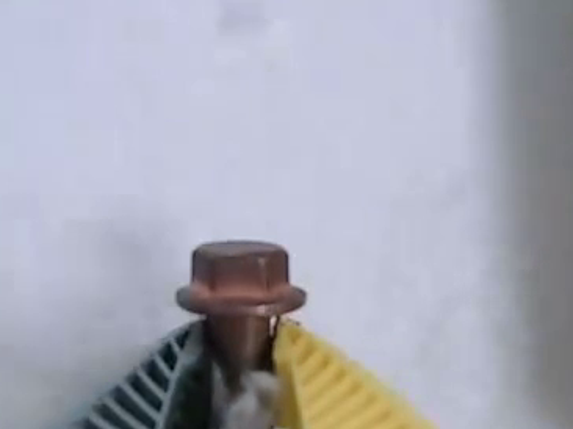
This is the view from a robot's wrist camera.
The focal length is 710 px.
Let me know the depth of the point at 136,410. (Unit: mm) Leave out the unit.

103

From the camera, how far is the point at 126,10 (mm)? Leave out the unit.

186

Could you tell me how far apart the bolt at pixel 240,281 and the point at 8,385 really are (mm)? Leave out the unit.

61

